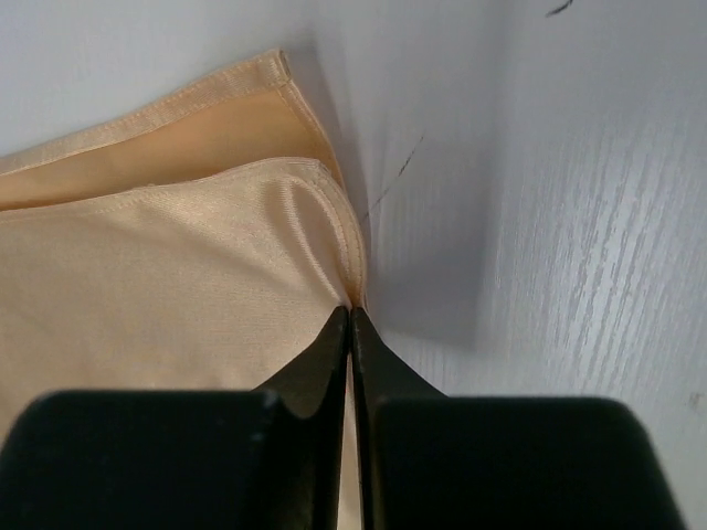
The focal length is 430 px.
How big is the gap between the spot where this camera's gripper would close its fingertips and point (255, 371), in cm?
4.8

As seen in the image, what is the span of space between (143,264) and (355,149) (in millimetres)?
96

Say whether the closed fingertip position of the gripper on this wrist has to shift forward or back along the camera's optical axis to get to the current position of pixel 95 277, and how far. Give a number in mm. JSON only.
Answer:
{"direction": "forward", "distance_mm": 28}

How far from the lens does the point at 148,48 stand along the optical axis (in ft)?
0.480

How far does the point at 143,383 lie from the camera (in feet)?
0.621

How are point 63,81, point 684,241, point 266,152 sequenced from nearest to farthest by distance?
point 684,241, point 266,152, point 63,81

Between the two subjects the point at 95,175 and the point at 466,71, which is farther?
the point at 95,175

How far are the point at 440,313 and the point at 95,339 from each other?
5.93 inches

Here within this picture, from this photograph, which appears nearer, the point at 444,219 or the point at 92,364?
the point at 444,219

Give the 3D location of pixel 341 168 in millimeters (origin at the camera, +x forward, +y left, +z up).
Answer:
(138, 4, 31)

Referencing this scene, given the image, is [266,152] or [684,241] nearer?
[684,241]

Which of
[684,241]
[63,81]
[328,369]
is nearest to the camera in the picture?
[328,369]

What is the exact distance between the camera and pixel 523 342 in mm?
138

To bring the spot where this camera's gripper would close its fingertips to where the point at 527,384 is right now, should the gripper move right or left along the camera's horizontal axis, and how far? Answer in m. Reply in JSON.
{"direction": "right", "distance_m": 0.060}

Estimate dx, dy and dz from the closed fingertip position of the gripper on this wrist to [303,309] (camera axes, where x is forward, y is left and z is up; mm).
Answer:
(5, 16, 2)

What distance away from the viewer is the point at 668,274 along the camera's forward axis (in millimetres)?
119

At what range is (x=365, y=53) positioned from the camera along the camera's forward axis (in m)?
0.125

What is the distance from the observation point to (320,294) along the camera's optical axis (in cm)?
14.9

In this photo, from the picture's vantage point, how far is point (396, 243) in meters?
0.141

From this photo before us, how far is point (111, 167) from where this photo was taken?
0.525 ft

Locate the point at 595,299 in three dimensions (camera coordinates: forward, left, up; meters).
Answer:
(0.127, -0.071, -0.010)

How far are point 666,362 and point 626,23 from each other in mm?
94

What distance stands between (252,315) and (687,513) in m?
0.161

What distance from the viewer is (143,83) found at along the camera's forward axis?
0.151 meters

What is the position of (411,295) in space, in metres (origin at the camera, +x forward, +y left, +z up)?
(0.145, -0.019, -0.010)

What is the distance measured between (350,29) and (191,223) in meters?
0.084
